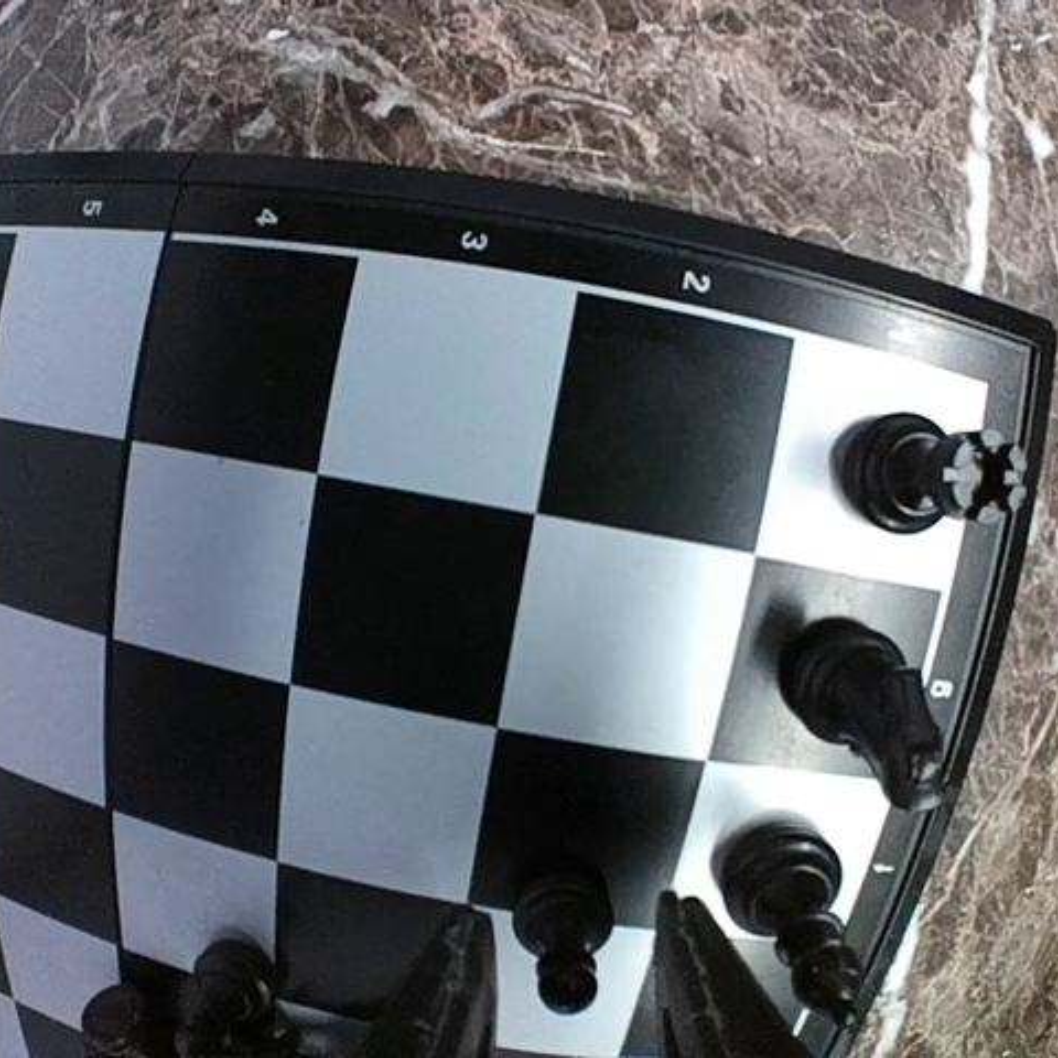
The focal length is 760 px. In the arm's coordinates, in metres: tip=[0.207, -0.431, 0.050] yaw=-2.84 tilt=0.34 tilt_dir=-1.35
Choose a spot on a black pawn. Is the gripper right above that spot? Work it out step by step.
Black pawn: pixel (565, 909)
Spot straight below the gripper: (574, 894)
Error right in the image ≈ -0.001 m
Error up in the image ≈ -0.003 m
Image right, in the arm's axes = (cos(yaw), sin(yaw)) = (cos(-2.84), sin(-2.84)) = (-0.955, -0.297)
Image up, in the arm's axes = (-sin(yaw), cos(yaw)) = (0.297, -0.955)
Move = error right * image right + error up * image up = -0.001 * (-0.955, -0.297) + (-0.003) * (0.297, -0.955) = (0.000, 0.003) m
Target = tip + move = (0.207, -0.431) + (0.000, 0.003) = (0.207, -0.428) m
Length of the move = sqrt(0.000^2 + 0.003^2) = 0.003 m
Lined up (within 0.02 m)? 0.003 < 0.02, so yes
